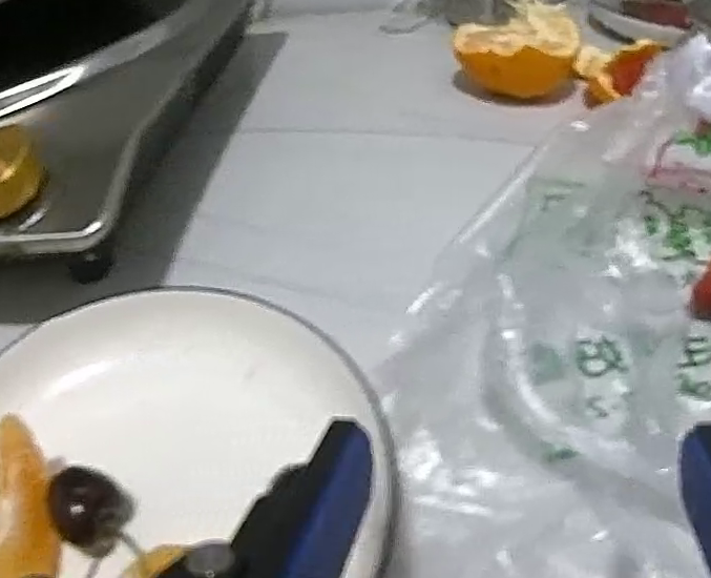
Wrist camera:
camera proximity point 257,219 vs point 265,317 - point 265,317
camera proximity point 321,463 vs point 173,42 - point 321,463
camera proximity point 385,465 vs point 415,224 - point 385,465
